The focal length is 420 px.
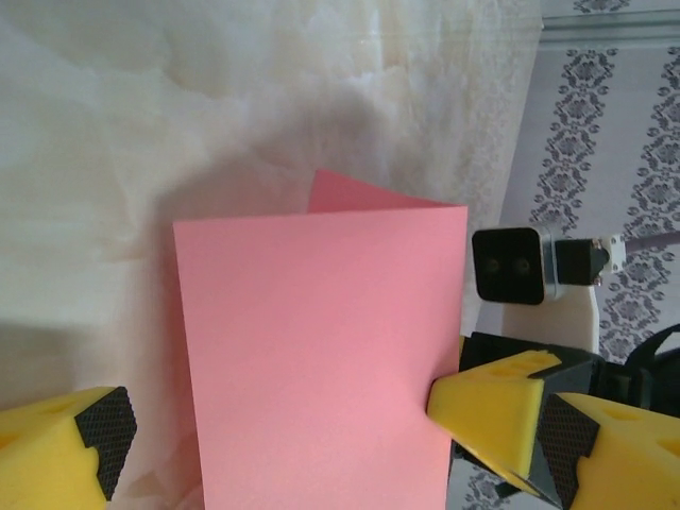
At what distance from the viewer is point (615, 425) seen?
73 millimetres

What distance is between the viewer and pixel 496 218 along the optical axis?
23.83 inches

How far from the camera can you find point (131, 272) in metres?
0.102

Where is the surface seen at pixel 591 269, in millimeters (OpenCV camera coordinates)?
(125, 5, 200)

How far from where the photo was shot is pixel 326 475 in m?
0.135

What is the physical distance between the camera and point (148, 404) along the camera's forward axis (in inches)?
4.54

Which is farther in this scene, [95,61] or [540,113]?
[540,113]

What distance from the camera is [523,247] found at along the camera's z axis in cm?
20.9

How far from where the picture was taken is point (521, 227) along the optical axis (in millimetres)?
210

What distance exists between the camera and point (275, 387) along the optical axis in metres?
0.118

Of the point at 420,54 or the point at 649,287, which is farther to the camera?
the point at 649,287

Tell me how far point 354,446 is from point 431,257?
7.0 centimetres

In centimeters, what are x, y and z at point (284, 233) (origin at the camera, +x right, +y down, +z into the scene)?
(-1.3, -0.7, 11.3)

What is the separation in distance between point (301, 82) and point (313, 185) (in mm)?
38

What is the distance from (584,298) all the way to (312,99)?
164mm

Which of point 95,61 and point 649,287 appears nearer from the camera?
point 95,61

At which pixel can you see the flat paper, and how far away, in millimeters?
(318, 351), 126 millimeters

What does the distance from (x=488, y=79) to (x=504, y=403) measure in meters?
0.331
